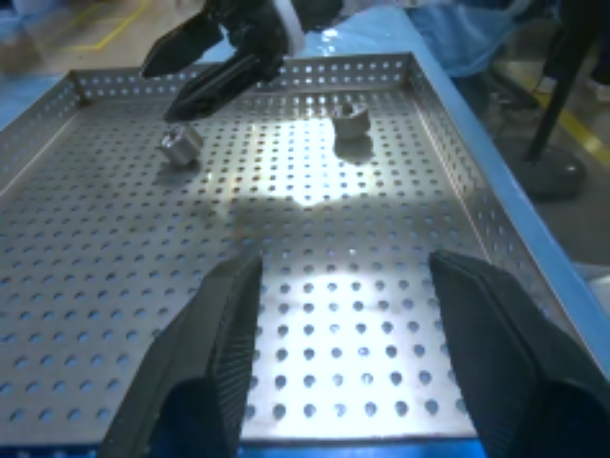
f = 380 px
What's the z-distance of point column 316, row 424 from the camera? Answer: 7 inches
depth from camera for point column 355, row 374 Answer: 7 inches
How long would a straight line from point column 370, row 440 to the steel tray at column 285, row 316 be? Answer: 3 inches
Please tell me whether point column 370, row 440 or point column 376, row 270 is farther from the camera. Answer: Point column 376, row 270
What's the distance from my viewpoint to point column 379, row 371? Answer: 7 inches
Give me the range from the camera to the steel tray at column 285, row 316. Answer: 9 inches
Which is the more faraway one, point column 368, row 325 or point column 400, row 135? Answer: Point column 400, row 135
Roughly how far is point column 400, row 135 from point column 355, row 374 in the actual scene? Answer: 9 inches
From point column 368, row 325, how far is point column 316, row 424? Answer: 2 inches
